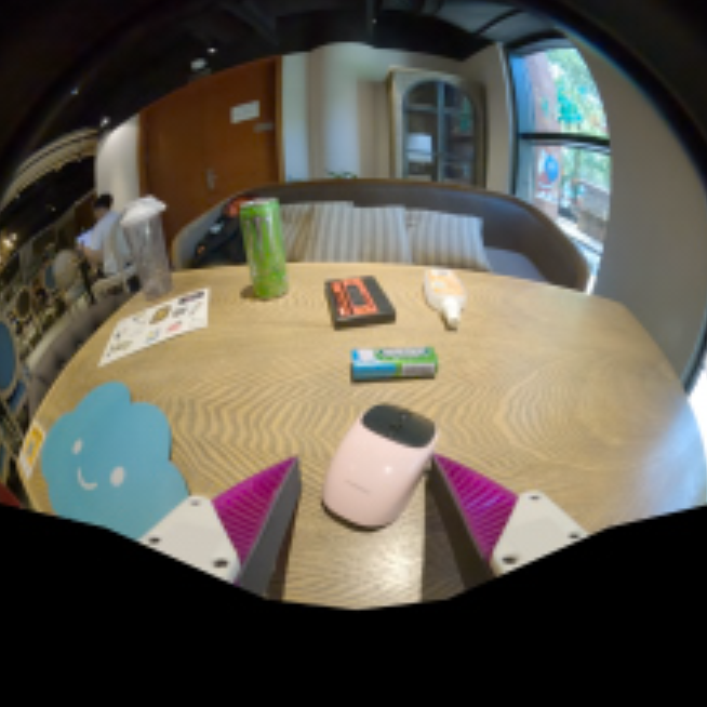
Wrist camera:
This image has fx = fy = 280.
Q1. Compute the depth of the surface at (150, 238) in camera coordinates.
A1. Roughly 402 millimeters from the viewpoint.

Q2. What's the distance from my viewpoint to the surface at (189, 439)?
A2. Depth: 221 millimeters.

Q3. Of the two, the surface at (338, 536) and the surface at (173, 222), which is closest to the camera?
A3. The surface at (338, 536), I think.

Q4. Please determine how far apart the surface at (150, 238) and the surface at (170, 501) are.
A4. Around 477 millimeters.

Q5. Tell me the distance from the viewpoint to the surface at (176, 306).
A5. The depth is 432 millimeters.

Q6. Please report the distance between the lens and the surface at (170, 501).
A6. Around 167 millimeters.

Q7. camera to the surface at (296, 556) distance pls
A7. It's 149 millimeters away.

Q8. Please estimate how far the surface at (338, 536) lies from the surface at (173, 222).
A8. Estimated: 3873 millimeters.

